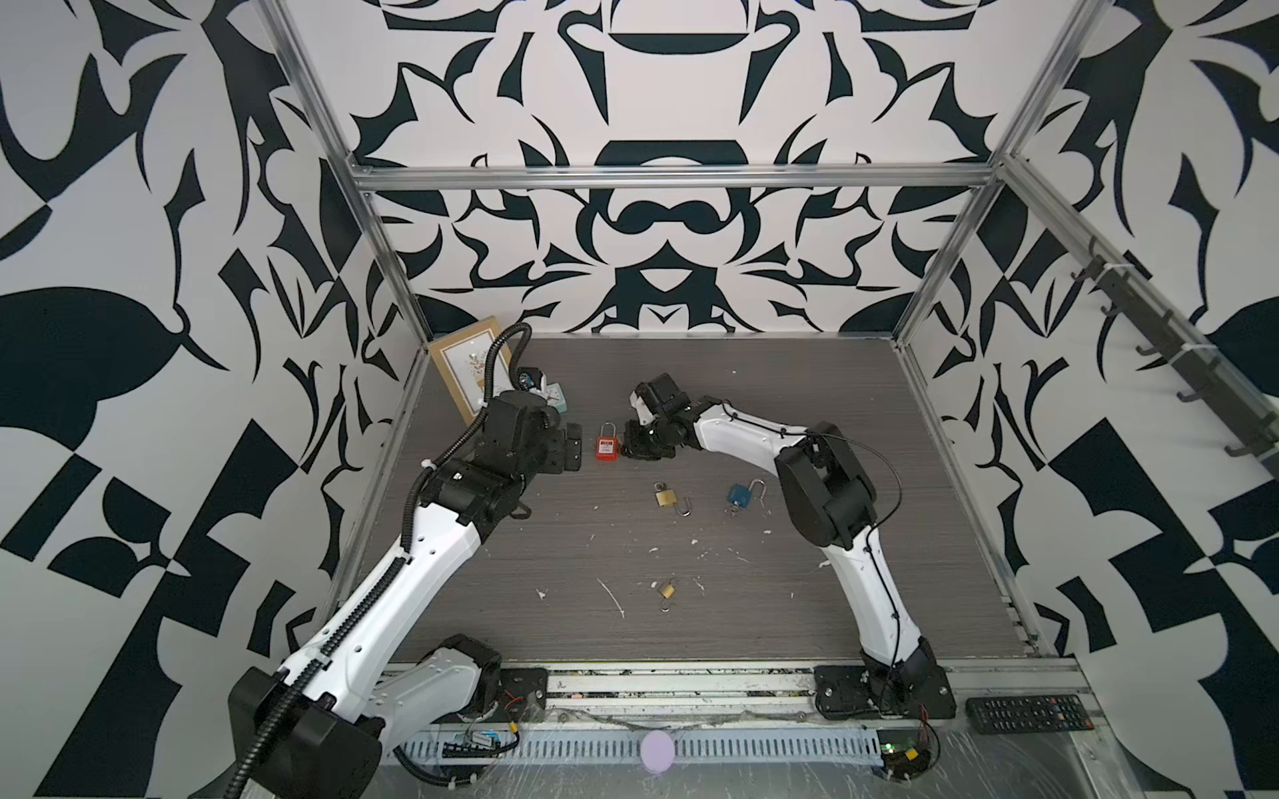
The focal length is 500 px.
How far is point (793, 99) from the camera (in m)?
0.868
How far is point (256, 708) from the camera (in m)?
0.380
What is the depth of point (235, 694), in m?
0.387
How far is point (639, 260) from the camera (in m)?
1.126
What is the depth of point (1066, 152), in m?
0.815
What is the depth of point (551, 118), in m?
0.890
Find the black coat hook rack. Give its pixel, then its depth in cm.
(1216, 383), 56.4 cm
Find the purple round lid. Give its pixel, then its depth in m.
(657, 752), 0.637 m
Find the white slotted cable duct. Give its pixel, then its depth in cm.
(535, 747), 71.7 cm
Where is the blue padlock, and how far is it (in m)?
(740, 495), 0.964 m
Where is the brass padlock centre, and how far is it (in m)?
(665, 499), 0.962 m
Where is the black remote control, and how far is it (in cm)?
(1058, 712), 73.3 cm
